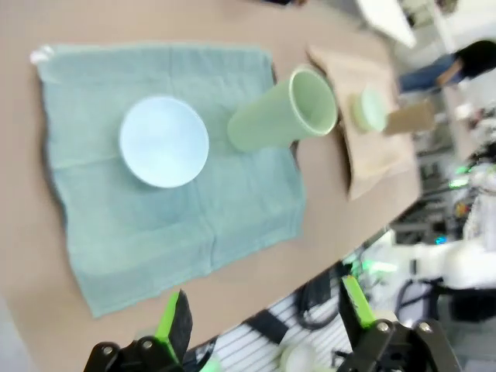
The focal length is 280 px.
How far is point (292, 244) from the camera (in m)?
0.562
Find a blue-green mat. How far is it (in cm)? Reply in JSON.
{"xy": [155, 225], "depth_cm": 37.4}
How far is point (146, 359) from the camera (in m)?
0.085
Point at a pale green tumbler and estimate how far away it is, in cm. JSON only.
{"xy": [283, 116], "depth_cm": 33.8}
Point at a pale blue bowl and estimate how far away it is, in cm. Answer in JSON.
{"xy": [164, 141], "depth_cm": 35.6}
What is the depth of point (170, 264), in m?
0.387
